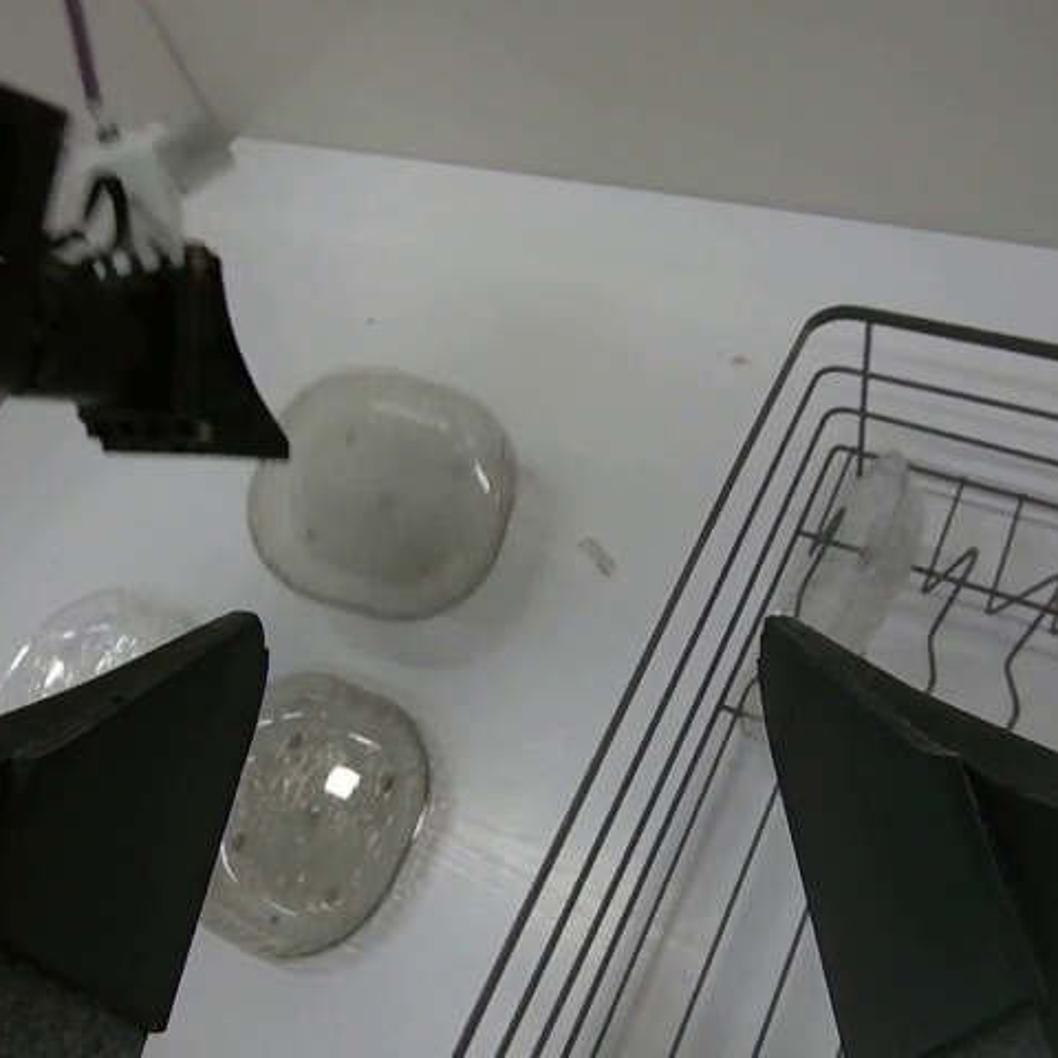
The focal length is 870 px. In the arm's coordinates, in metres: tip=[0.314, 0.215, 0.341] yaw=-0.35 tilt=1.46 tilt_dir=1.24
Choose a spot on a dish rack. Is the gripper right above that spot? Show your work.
Dish rack: pixel (1054, 611)
Spot straight below the gripper: (696, 927)
Gap right in the image ≈ 0.191 m
Gap up in the image ≈ 0.134 m
Image right, in the arm's axes = (cos(yaw), sin(yaw)) = (cos(-0.35), sin(-0.35)) = (0.939, -0.343)
Image up, in the arm's axes = (-sin(yaw), cos(yaw)) = (0.343, 0.939)
Move = gap right * image right + gap up * image up = 0.191 * (0.939, -0.343) + 0.134 * (0.343, 0.939) = (0.225, 0.060) m
Target = tip + move = (0.314, 0.215) + (0.225, 0.060) = (0.539, 0.275) m
Length of the move = sqrt(0.225^2 + 0.060^2) = 0.233 m
Lined up (within 0.02 m)? 0.233 >= 0.02, so no
